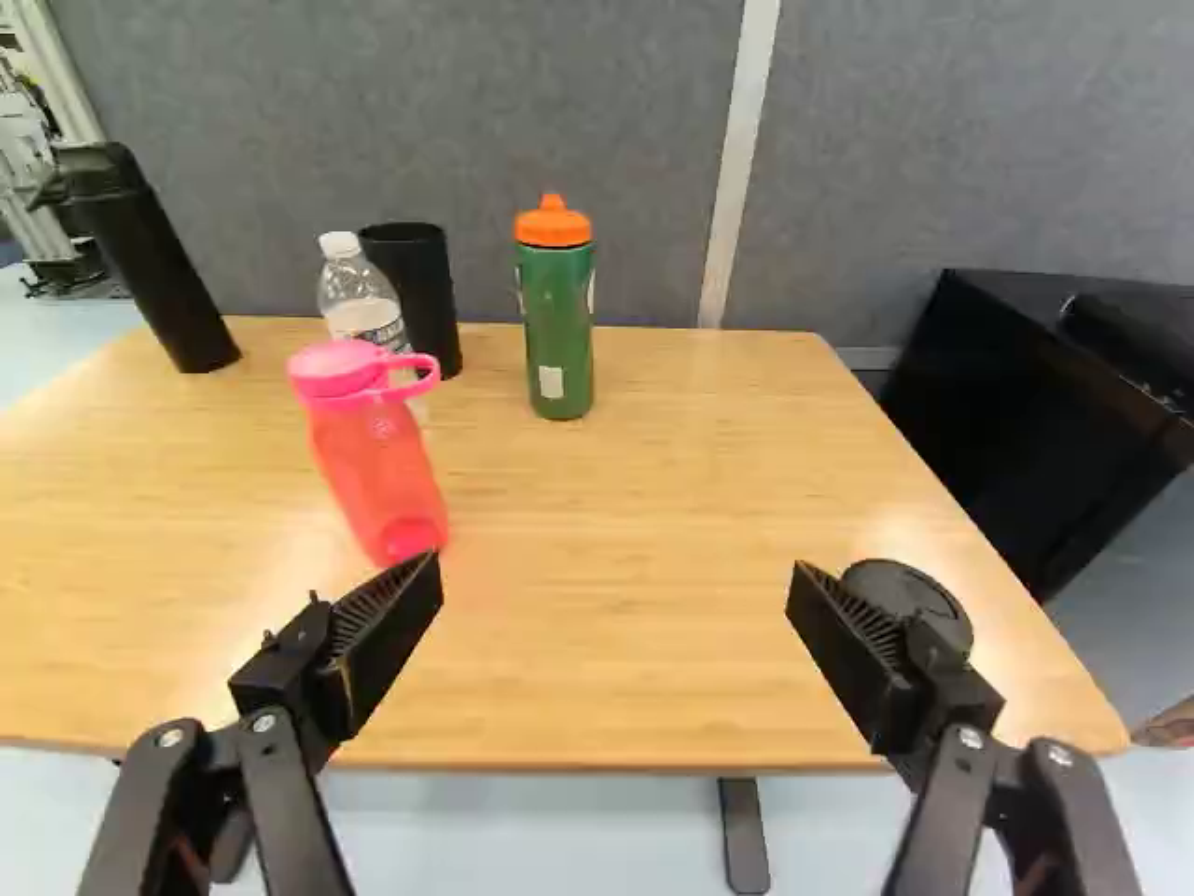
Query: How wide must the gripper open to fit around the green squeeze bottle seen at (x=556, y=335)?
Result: 6.9 centimeters.
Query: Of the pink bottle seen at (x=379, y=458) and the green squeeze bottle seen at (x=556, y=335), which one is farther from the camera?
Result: The green squeeze bottle.
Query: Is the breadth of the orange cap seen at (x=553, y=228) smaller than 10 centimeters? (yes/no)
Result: Yes.
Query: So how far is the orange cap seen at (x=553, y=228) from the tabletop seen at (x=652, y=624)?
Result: 33.7 centimeters.
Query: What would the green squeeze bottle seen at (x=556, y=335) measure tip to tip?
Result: 21.5 centimeters.
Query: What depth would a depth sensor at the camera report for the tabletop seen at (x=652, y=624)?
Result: 32.1 centimeters.
